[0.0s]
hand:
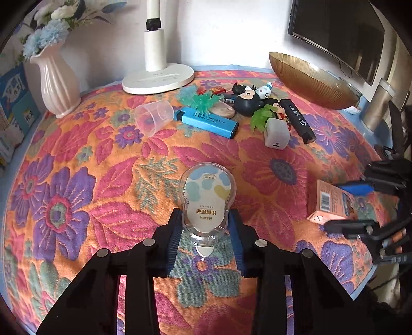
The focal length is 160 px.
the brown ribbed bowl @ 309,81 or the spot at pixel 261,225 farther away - the brown ribbed bowl @ 309,81
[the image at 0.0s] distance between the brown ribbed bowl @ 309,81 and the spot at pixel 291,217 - 264 mm
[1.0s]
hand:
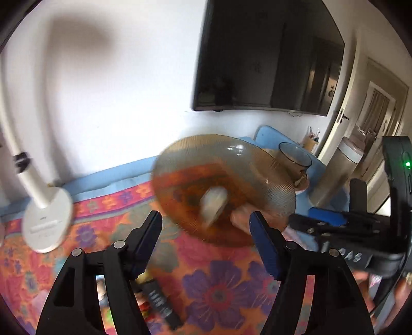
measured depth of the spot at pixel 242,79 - 283 mm
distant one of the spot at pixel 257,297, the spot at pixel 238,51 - the spot at pixel 238,51
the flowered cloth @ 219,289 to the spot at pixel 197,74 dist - 347 mm
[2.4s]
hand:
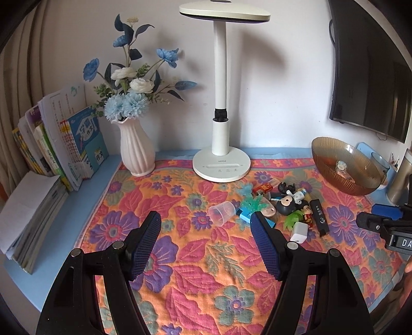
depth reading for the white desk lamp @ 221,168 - 399 mm
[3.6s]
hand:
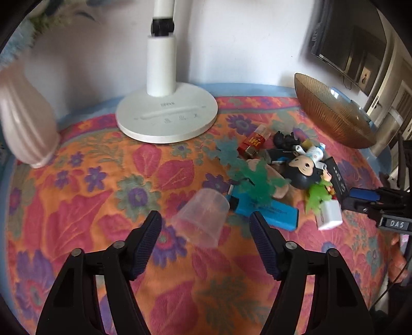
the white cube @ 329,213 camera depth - 129 mm
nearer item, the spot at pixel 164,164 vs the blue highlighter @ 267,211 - the blue highlighter @ 267,211
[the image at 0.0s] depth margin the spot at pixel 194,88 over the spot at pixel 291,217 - 101 mm
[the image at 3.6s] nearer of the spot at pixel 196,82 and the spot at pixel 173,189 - the spot at pixel 173,189
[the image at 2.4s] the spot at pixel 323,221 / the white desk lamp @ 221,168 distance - 274 mm
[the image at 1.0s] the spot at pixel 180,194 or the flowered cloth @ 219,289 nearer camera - the flowered cloth @ 219,289
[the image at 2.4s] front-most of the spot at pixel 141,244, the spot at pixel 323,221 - the spot at pixel 141,244
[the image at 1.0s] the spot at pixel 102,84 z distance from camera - 227 mm
